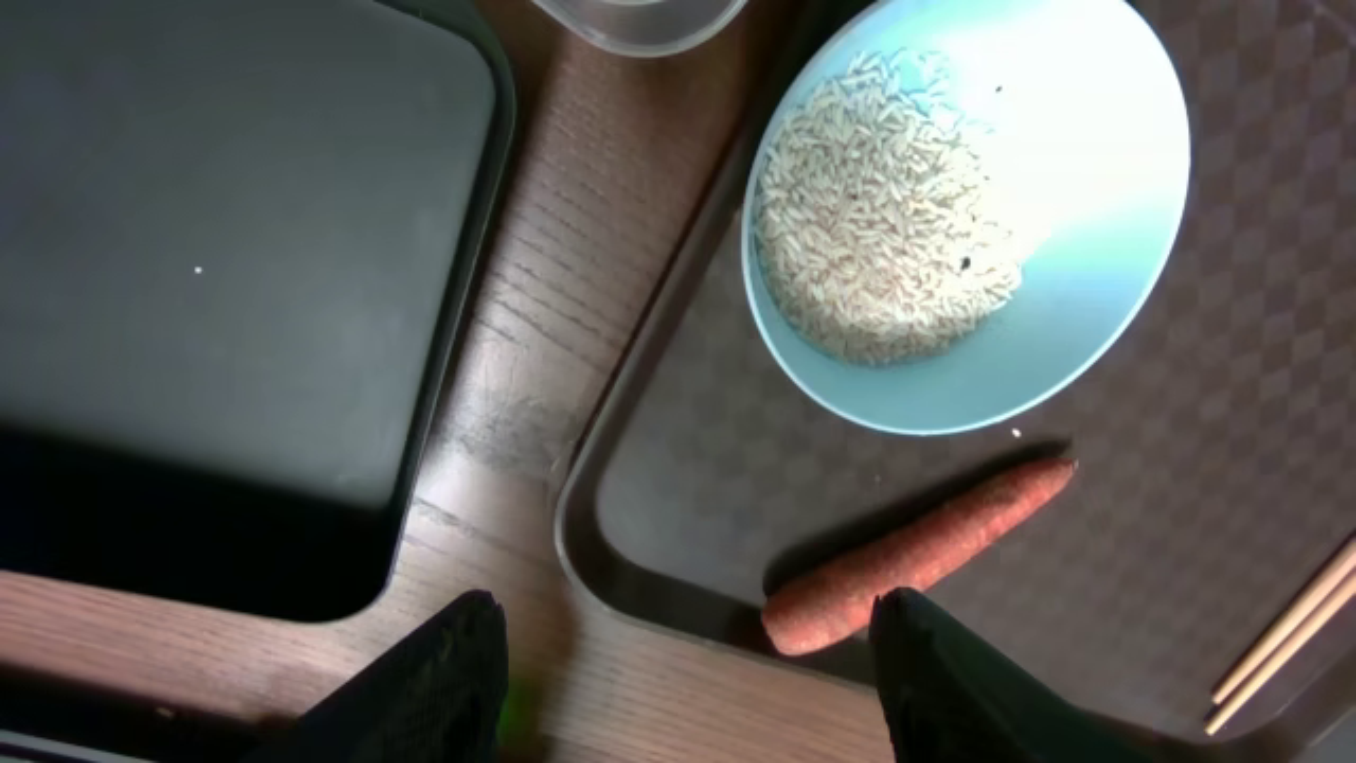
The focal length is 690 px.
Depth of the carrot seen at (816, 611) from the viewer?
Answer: The camera is 0.254 meters from the carrot seen at (816, 611).
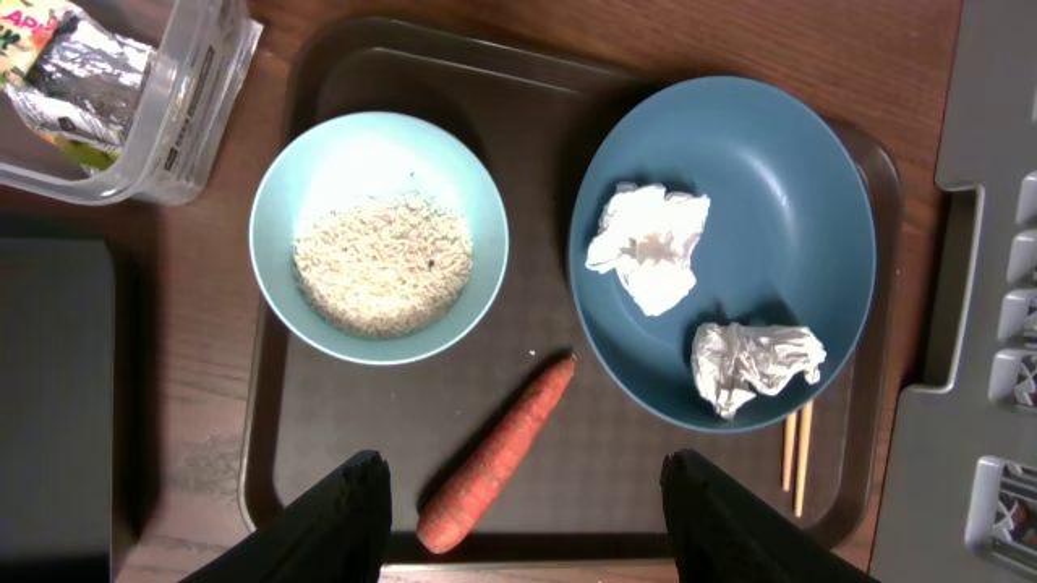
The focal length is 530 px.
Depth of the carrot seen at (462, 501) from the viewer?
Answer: The camera is 0.282 meters from the carrot seen at (462, 501).
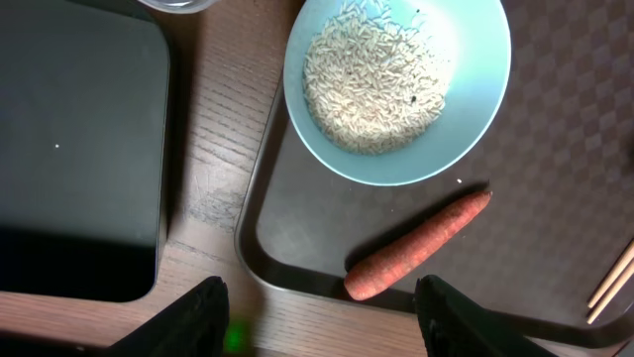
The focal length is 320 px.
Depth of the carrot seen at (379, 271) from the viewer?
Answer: The camera is 0.242 meters from the carrot seen at (379, 271).
